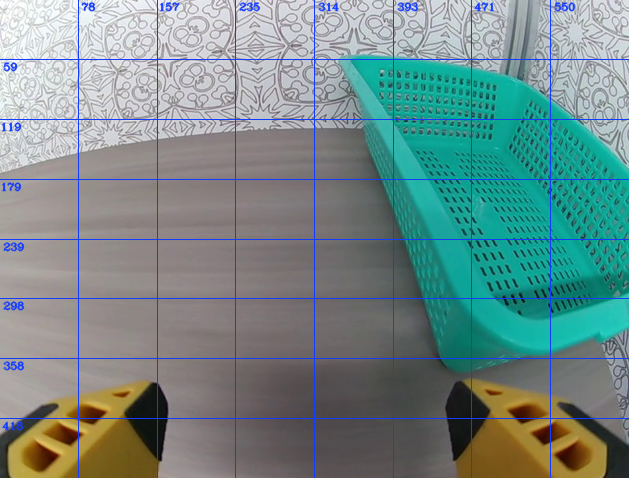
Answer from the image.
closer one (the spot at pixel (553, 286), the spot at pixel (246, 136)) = The spot at pixel (553, 286).
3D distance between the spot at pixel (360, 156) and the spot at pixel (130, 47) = 34.7 cm.
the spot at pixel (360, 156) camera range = 36.0 cm.
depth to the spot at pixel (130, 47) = 33.2 cm.
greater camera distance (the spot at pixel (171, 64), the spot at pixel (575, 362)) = The spot at pixel (171, 64).
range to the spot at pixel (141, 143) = 40.5 cm.
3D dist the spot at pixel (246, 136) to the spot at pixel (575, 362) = 42.2 cm.
